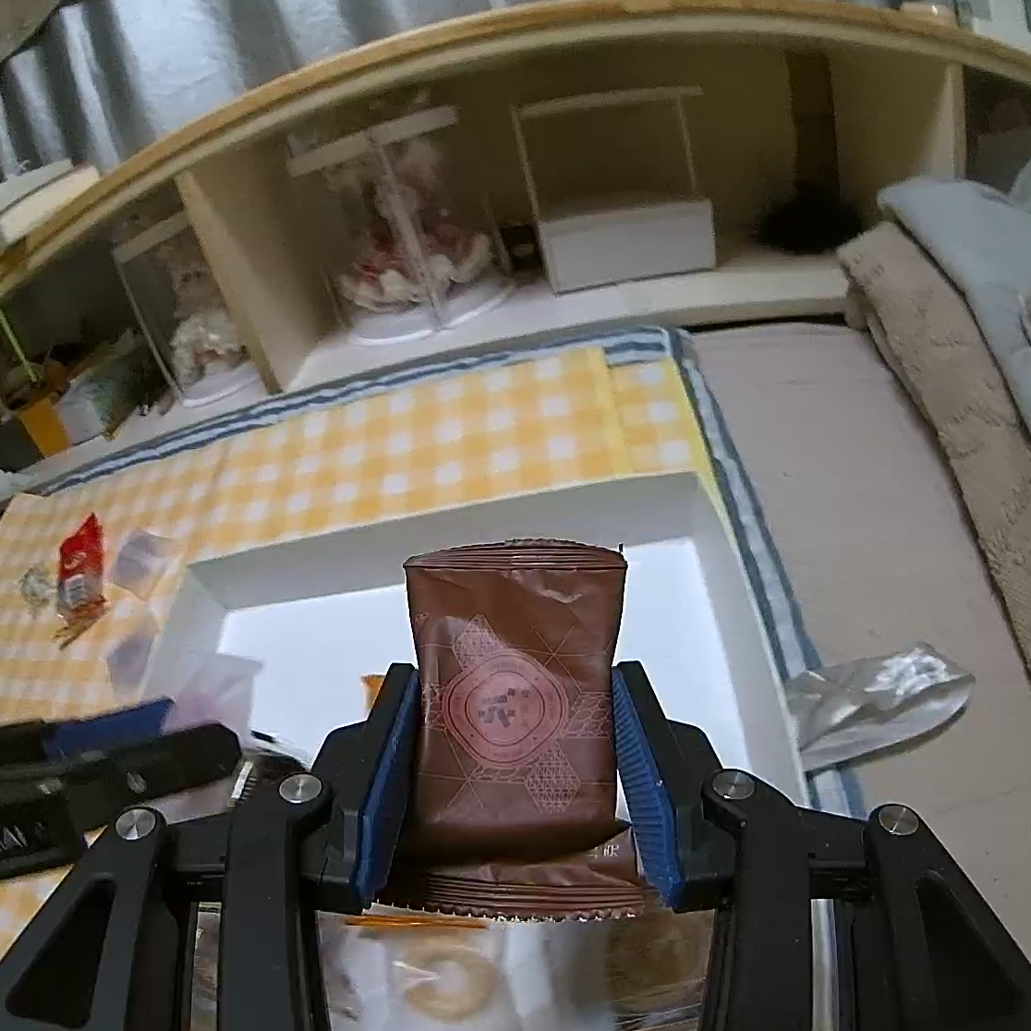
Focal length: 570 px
What distance is the red packet @ (78, 577) from the camera at? A rough figure will do. roughly 37 cm
To pick up the brown packet @ (515, 627), how wide is it across? A rough figure will do. roughly 4 cm
Please tell me whether the brown packet @ (515, 627) or the white box @ (617, 239) is farther from the camera. the white box
